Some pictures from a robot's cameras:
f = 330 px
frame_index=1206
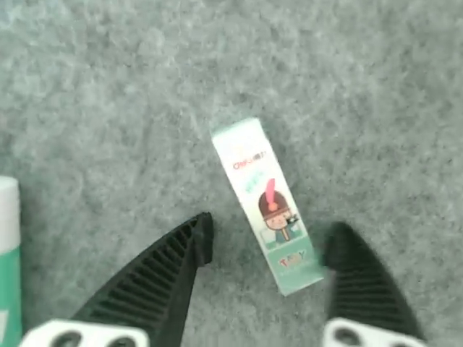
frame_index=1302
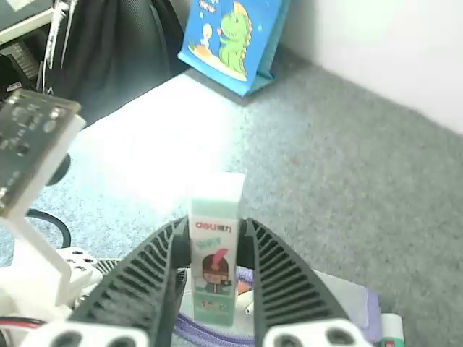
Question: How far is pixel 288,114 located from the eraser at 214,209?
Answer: 454 mm.

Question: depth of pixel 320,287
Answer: 91 mm.

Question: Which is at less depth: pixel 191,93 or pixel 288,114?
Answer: Pixel 288,114.

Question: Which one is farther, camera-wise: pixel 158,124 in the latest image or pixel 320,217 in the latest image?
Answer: Pixel 158,124 in the latest image.

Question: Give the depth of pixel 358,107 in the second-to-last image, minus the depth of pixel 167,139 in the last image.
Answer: -449 mm.

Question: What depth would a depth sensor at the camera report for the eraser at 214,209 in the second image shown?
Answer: 118 mm.

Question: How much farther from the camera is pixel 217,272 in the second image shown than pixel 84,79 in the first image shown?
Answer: 25 mm.

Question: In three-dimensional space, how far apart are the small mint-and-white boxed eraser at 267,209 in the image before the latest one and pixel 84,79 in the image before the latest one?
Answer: 72 mm.

